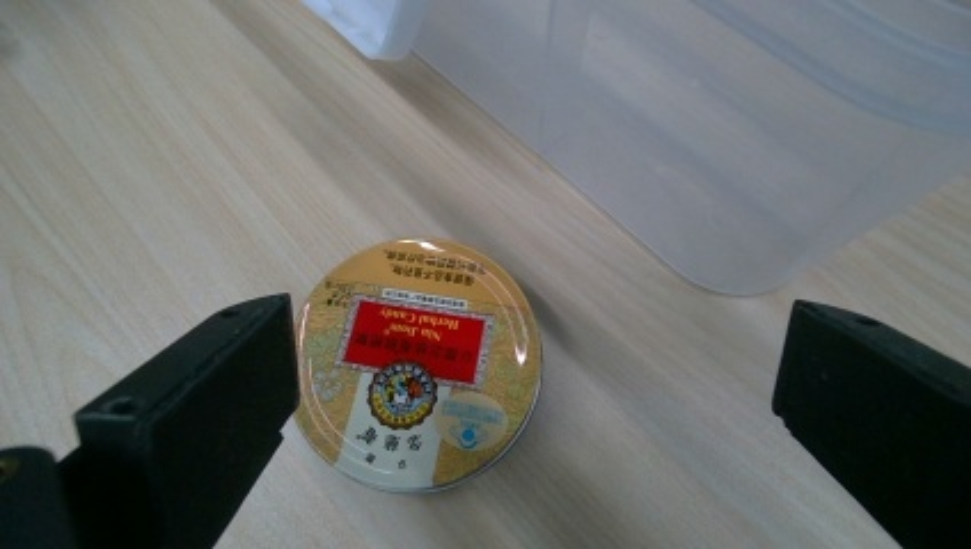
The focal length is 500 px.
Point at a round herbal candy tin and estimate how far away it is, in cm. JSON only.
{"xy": [420, 332], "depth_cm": 13.8}
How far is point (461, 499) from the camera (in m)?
0.143
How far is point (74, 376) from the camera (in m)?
0.159
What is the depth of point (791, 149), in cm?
18.6
